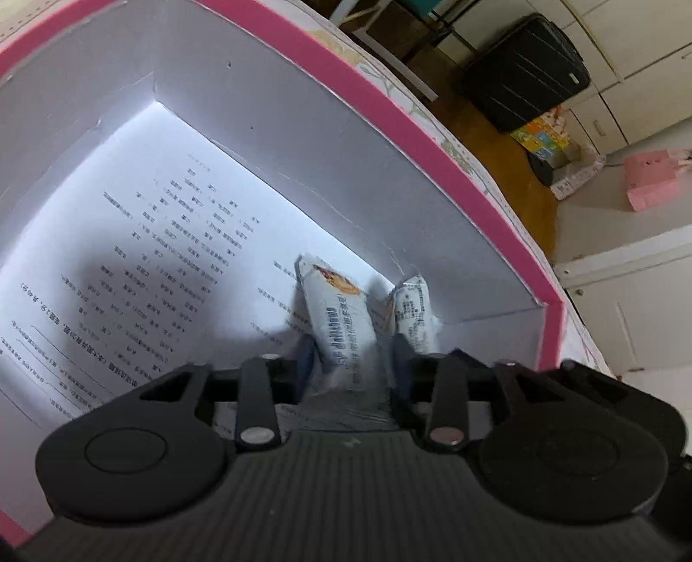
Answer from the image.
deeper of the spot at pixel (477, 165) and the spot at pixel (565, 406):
the spot at pixel (477, 165)
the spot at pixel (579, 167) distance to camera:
1272 mm
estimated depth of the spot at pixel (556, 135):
1222 mm
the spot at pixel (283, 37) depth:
106 mm
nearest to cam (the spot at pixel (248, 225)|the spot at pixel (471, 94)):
the spot at pixel (248, 225)
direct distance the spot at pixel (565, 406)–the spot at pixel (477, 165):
315 mm
